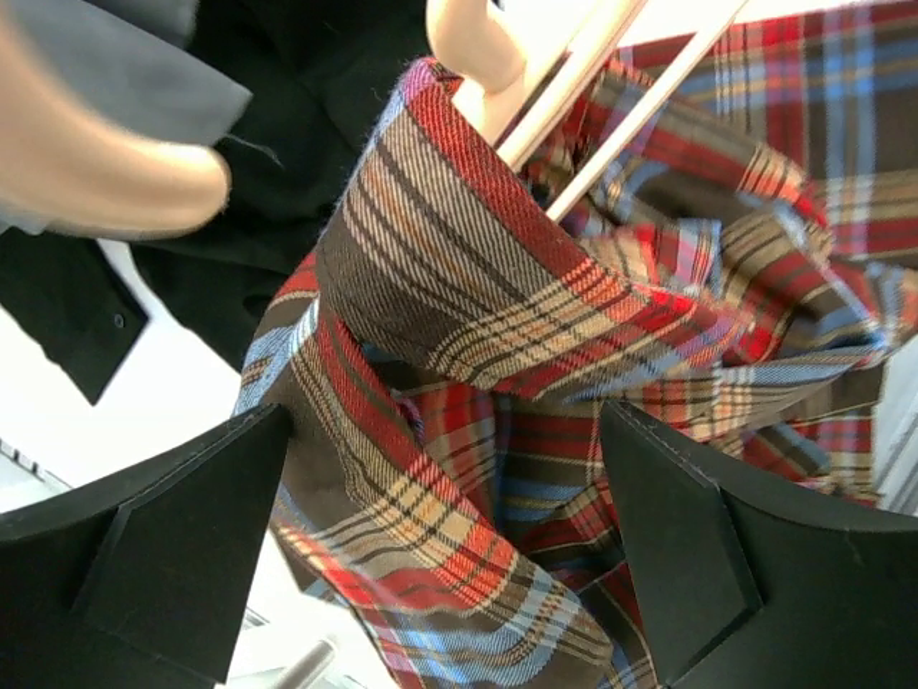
Give me the fingertip distance to the grey garment at <138, 79>. (in cm)
Answer: 18
